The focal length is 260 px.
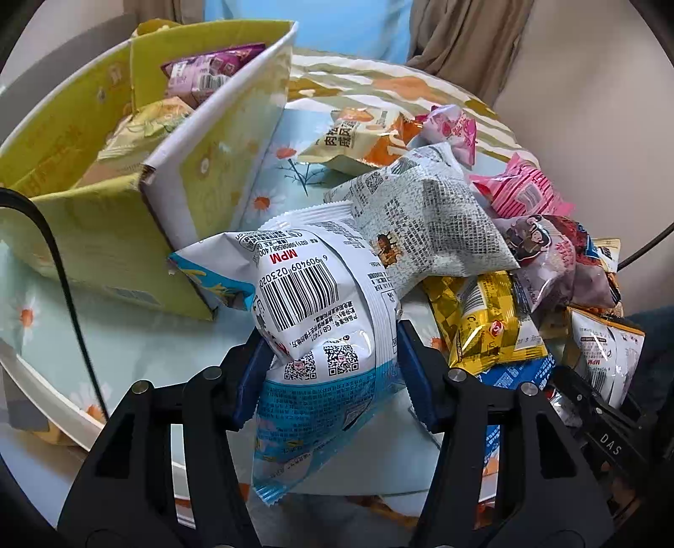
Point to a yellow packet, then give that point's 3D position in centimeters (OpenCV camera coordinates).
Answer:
(143, 127), at (-14.5, -10.0, 13.7)

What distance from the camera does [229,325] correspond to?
155 mm

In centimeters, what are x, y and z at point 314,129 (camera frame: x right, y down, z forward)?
(-2.4, -15.0, 27.3)

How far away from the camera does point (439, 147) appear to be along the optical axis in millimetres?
158

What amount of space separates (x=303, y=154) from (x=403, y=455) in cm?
24.0

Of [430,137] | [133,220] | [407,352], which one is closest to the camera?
[133,220]

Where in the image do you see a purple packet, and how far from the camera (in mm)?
(207, 74), 187 mm

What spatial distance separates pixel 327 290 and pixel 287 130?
0.240 meters

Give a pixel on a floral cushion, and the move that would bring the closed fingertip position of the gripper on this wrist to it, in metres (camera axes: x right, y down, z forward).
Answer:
[379,84], offset (0.161, -0.659, 0.636)

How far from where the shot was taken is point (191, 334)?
0.147 m

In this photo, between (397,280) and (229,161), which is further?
(397,280)

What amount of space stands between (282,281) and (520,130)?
1354 mm

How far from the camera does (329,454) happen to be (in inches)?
4.02

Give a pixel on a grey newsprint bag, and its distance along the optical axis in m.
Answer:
[430,215], 0.135 m

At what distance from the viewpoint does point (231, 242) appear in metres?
0.093

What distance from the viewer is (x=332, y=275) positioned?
3.80 inches

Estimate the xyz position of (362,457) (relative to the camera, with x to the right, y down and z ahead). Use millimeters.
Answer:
(17, 120, 122)

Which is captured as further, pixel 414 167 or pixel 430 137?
pixel 430 137

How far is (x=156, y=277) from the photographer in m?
0.100

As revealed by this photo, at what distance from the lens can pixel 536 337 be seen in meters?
0.131

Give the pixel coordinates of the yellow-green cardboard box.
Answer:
[97,236]

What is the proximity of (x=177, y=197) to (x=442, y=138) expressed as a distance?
0.970ft
